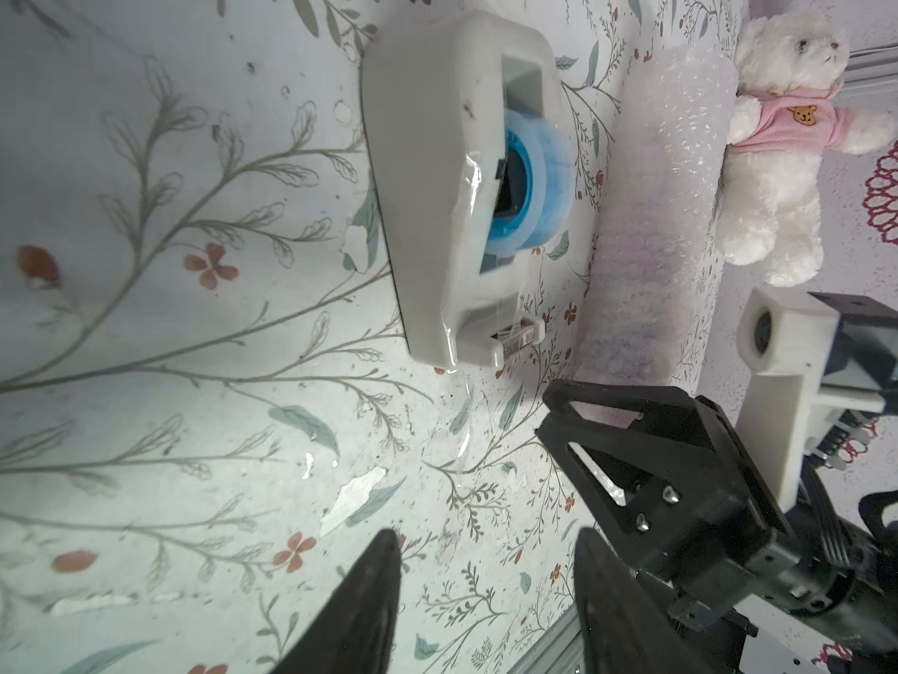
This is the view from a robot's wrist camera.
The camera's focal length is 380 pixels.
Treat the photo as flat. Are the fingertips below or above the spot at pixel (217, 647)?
Above.

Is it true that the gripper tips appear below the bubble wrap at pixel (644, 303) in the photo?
Yes.

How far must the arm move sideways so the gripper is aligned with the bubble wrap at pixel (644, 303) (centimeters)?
Right 10.1 cm.

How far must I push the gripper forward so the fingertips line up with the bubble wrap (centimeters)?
About 17.0 cm.

